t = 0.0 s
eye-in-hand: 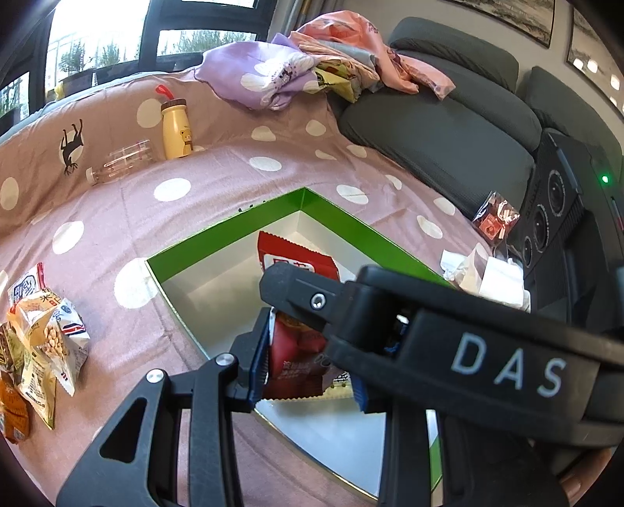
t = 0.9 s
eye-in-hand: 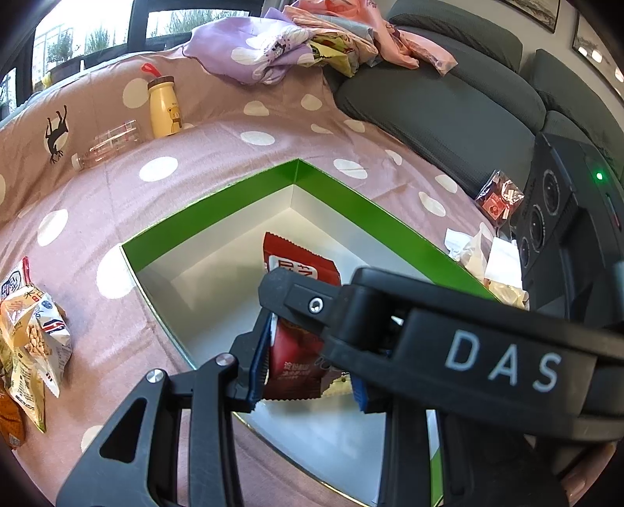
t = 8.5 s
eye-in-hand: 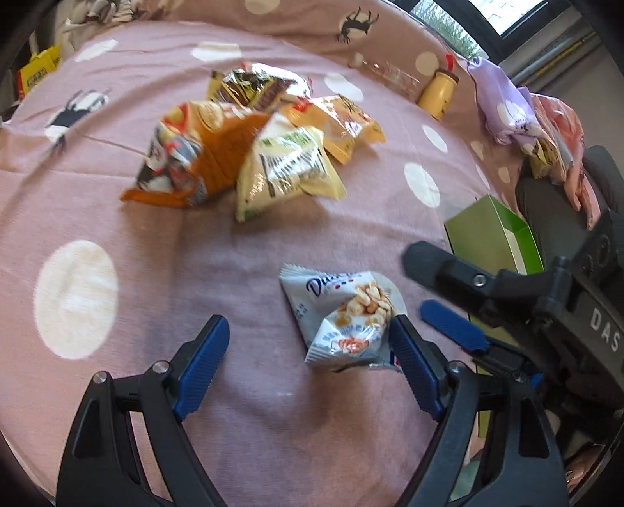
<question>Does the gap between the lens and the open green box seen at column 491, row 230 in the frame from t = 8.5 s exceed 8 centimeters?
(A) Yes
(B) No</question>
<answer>A</answer>
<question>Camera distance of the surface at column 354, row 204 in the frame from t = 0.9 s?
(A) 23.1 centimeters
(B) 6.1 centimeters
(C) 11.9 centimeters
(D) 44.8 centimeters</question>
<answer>A</answer>
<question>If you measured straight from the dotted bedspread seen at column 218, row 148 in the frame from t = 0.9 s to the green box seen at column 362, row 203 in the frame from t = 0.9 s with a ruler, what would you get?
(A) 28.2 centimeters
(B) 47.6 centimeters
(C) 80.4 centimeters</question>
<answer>A</answer>
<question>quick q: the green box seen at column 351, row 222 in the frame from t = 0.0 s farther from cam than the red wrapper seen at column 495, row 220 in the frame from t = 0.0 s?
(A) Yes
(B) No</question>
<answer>B</answer>
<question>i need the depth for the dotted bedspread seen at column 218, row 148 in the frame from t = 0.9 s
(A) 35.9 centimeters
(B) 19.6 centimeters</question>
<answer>A</answer>
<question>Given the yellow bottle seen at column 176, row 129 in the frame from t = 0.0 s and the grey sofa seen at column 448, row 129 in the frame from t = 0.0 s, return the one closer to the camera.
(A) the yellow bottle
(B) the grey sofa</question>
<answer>A</answer>
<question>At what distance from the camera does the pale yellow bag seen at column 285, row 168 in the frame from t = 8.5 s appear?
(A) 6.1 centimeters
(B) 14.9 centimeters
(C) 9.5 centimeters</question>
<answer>B</answer>
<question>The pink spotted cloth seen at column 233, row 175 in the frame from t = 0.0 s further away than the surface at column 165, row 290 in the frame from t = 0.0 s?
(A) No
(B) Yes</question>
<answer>B</answer>
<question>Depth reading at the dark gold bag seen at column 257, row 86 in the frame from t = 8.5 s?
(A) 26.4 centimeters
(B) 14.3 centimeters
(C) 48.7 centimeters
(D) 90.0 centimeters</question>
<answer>B</answer>
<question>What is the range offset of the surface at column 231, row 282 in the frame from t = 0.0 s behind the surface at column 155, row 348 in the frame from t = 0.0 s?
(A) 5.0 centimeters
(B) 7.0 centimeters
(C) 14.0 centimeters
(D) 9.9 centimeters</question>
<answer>B</answer>
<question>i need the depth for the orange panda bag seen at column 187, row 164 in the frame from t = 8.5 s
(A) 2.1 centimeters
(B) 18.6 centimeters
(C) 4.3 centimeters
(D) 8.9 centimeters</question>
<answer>D</answer>
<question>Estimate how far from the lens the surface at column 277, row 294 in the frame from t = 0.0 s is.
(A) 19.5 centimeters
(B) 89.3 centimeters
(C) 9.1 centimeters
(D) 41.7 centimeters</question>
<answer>C</answer>
